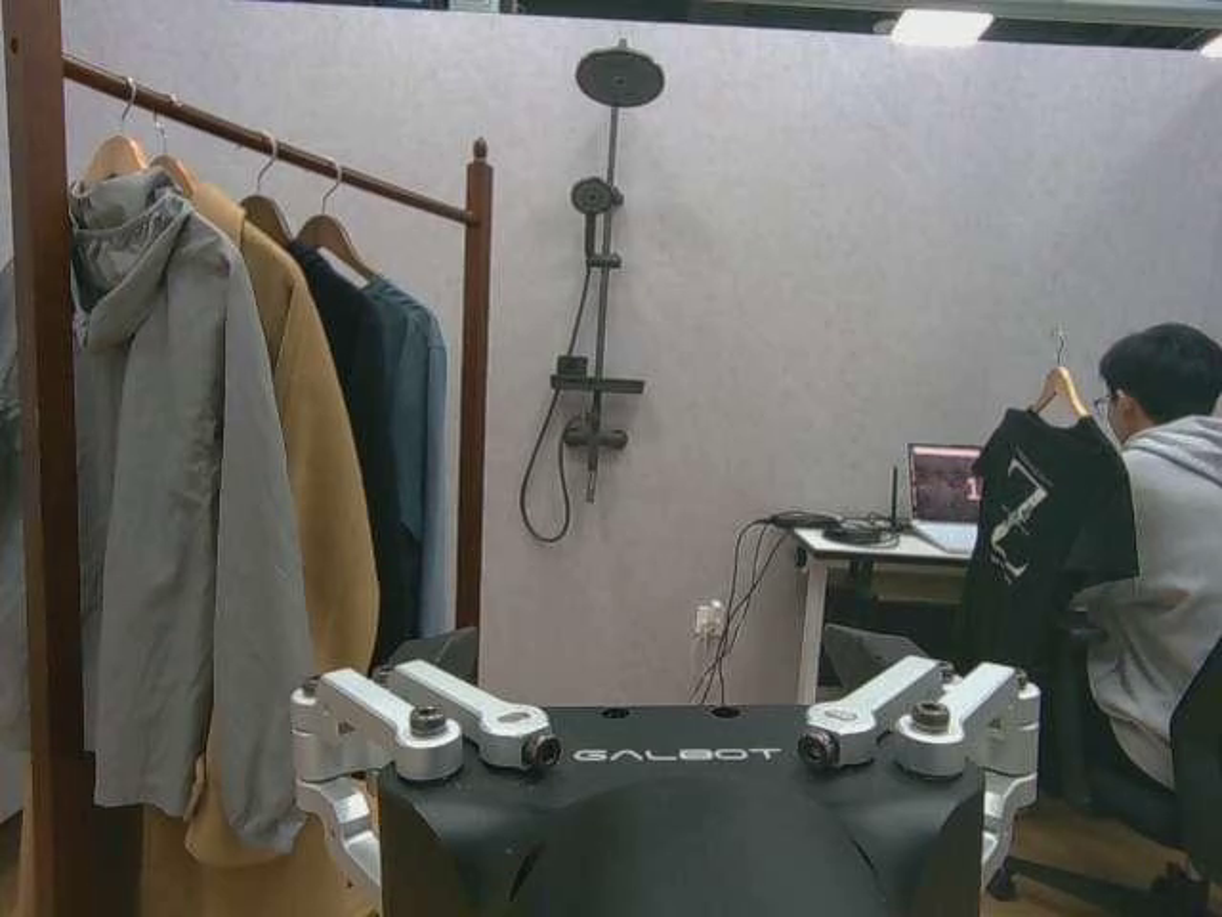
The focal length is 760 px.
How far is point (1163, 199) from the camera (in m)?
2.261
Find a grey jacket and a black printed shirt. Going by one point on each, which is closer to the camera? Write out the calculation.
Grey jacket: pixel (182, 480), depth ≈ 78.0 cm
Black printed shirt: pixel (1049, 512), depth ≈ 137.3 cm
Depths: 78.0 < 137.3
Answer: grey jacket
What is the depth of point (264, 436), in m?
0.747
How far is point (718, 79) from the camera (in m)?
2.248
